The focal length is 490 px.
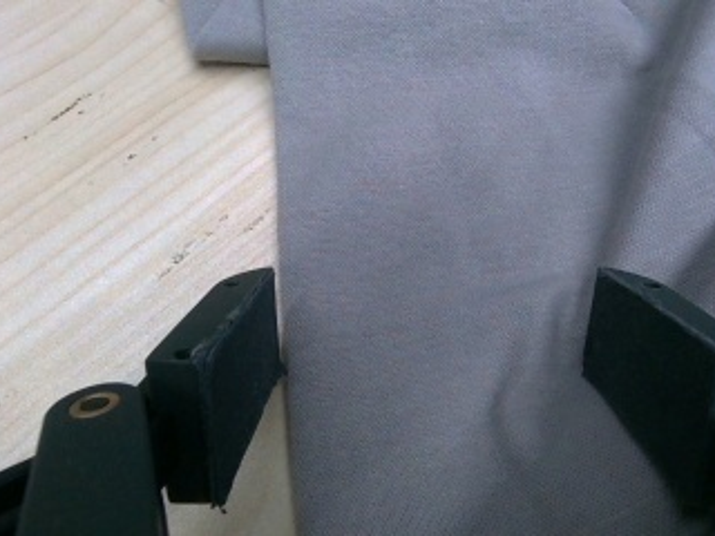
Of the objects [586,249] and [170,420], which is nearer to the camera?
[170,420]

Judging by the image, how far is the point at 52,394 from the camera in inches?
4.21

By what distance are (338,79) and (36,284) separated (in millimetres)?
92

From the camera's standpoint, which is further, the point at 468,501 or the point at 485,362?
the point at 485,362

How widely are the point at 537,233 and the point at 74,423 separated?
0.277ft

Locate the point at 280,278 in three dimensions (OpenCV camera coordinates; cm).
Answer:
(-1.8, 0.2, 11.5)

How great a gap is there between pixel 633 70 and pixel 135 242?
13.9cm

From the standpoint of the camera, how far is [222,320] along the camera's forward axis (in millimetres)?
74

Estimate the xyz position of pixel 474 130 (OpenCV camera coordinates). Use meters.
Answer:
(0.031, -0.037, 0.127)

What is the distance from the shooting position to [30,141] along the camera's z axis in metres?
0.134

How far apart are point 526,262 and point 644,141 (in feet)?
0.143

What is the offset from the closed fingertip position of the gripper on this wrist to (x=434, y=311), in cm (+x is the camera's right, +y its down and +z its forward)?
(-0.3, 0.2, -1.9)

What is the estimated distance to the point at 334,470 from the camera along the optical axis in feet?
0.317

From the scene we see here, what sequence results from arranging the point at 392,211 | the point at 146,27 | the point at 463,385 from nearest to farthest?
1. the point at 463,385
2. the point at 392,211
3. the point at 146,27

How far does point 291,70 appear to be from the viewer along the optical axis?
139mm

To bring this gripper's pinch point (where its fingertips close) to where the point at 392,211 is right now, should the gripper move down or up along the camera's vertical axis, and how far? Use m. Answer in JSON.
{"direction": "up", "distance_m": 0.020}

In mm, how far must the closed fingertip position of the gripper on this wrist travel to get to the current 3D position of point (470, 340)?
22

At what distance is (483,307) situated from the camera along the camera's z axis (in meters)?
0.093

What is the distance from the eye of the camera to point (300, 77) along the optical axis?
138 mm

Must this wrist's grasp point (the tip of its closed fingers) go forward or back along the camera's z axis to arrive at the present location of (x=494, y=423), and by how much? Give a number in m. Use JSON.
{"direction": "back", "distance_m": 0.023}

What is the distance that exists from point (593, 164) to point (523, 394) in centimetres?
5.5

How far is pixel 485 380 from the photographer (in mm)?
99

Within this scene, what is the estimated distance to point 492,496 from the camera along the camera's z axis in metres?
0.079

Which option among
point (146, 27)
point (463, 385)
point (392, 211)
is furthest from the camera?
point (146, 27)

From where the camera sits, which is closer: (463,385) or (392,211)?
(463,385)

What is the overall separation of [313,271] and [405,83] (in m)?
0.061

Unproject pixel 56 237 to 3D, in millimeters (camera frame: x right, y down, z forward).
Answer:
(-73, -7, 122)
